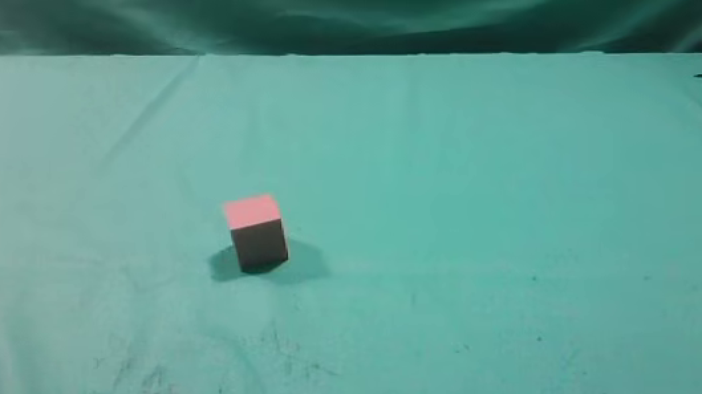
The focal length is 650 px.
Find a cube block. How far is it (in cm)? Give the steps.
Position in the image: (255, 223)
Opposite edges: (249, 199), (266, 267)
Span in pixels = √((266 - 249)² + (267 - 199)²) = 70 px
Real span ≈ 4.3 cm
Distance from the camera = focal length · real span / span in pixels = 650 · 4.3 / 70 = 39.9 cm
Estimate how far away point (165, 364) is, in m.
0.34
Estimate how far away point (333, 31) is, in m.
0.68
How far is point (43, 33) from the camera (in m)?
0.71
